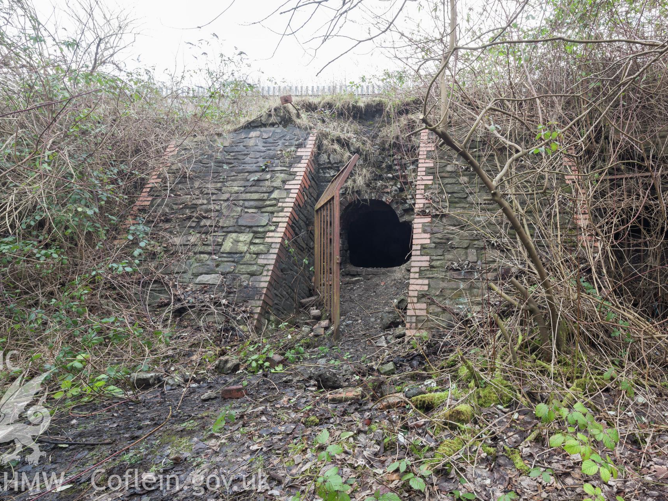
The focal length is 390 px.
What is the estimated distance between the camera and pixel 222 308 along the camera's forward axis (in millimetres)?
5263

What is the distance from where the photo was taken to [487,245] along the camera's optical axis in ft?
16.9

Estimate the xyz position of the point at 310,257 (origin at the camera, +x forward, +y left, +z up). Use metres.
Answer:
(7.02, 0.43, -0.12)

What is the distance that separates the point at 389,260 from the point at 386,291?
4.87 metres

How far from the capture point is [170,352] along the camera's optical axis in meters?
4.52

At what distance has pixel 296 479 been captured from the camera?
2362mm

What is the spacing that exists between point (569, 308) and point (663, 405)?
90 centimetres

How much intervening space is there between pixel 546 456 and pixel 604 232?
9.89ft

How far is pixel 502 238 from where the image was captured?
508cm

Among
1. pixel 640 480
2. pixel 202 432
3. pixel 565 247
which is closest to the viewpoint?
pixel 640 480

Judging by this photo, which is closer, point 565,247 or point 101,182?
point 565,247

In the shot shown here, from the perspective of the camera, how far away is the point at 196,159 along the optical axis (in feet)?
23.0

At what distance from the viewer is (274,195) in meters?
6.44

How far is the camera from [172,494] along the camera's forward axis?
227cm

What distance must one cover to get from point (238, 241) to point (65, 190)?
253 cm

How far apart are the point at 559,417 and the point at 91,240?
6.13 meters

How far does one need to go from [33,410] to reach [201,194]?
4139mm

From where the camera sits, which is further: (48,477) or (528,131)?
(528,131)

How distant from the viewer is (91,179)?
5.89m

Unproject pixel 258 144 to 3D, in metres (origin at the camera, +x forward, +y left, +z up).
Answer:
(7.27, 1.42, 1.98)

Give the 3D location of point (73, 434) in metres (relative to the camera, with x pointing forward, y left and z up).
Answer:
(2.99, 2.03, -1.43)

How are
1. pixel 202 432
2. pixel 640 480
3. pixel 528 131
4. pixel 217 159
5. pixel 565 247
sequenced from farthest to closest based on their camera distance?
pixel 217 159 → pixel 528 131 → pixel 565 247 → pixel 202 432 → pixel 640 480

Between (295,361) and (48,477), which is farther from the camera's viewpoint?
(295,361)
